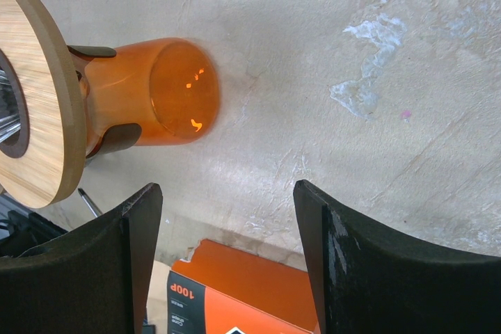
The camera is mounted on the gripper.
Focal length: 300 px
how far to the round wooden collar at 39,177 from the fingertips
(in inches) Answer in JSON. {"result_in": 3.9}
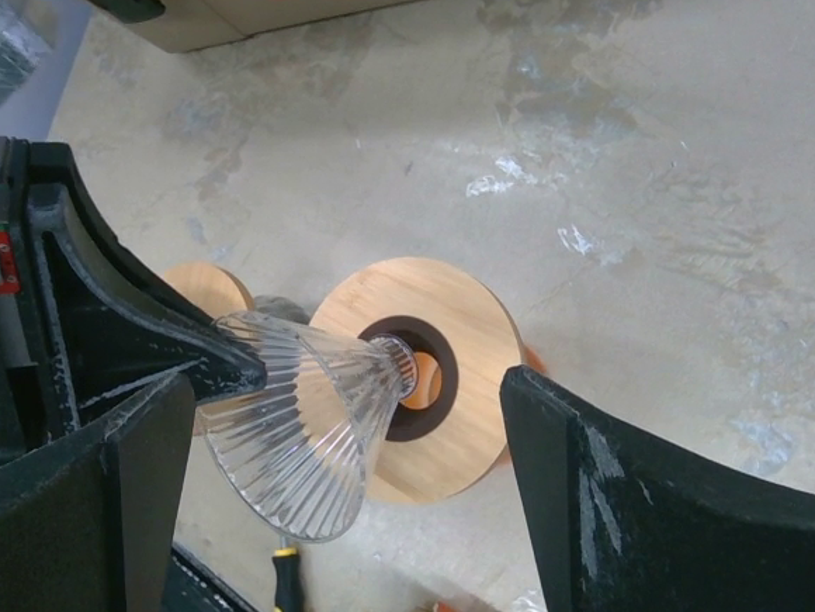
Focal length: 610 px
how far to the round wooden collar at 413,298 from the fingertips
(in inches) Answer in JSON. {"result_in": 6.3}
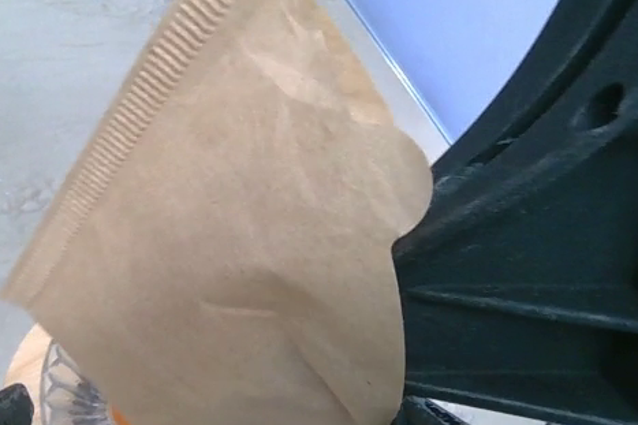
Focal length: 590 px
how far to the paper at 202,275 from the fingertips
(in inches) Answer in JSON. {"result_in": 1.9}
